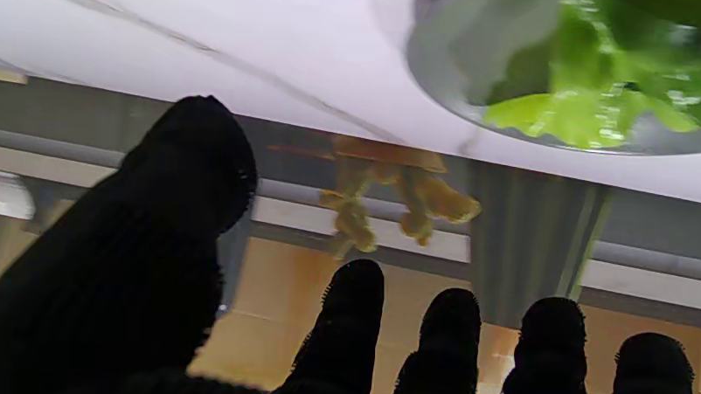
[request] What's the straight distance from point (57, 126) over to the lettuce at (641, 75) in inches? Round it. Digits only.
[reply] 23
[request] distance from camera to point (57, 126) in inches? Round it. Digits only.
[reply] 22
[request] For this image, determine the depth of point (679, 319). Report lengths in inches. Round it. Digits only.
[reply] 16
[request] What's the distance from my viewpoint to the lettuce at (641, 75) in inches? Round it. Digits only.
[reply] 7
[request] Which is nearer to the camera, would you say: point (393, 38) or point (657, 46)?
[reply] point (657, 46)
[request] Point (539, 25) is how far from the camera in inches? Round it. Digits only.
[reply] 7
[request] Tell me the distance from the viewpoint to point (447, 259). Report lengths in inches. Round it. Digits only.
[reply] 18
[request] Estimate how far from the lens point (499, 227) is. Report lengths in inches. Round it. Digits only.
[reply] 17
